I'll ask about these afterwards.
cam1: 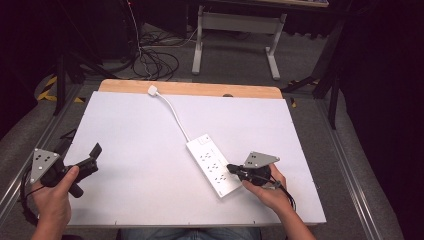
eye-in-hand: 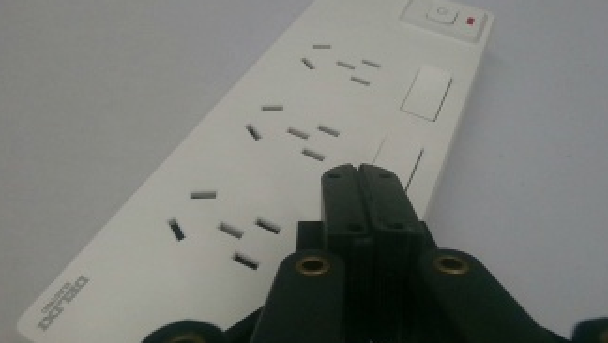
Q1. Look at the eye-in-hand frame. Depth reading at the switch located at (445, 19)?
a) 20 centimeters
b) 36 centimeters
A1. a

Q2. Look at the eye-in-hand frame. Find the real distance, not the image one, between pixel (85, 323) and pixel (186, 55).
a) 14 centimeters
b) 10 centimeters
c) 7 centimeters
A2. a

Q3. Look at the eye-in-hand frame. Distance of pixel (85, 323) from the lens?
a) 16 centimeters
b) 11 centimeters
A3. b

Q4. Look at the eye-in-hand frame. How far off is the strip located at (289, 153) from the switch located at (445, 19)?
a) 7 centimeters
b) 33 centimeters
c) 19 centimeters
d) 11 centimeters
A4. d

